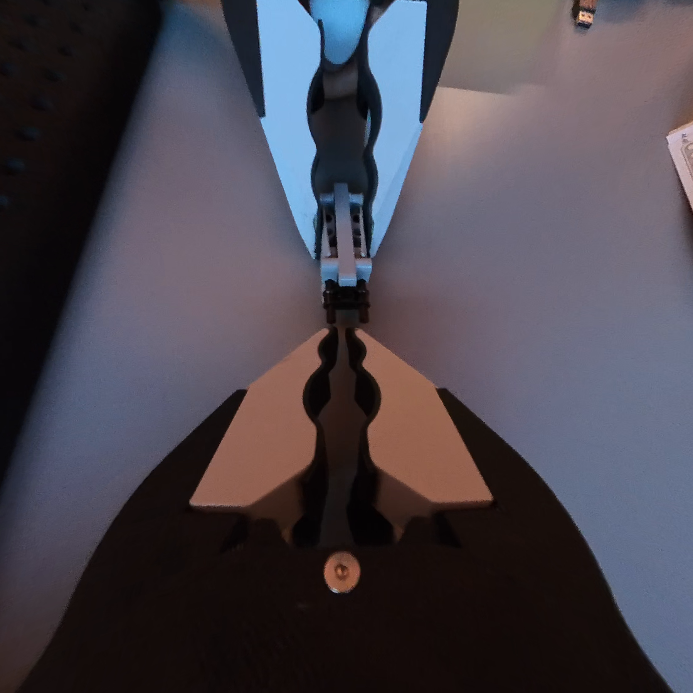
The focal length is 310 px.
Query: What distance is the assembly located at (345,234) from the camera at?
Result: That's 15.4 centimeters.
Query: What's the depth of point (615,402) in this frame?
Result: I'd say 16.2 centimeters.
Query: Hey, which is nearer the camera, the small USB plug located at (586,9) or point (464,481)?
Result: Point (464,481).
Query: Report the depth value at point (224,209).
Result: Depth: 17.9 centimeters.
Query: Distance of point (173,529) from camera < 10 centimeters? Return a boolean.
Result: true
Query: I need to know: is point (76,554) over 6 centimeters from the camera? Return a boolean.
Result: true
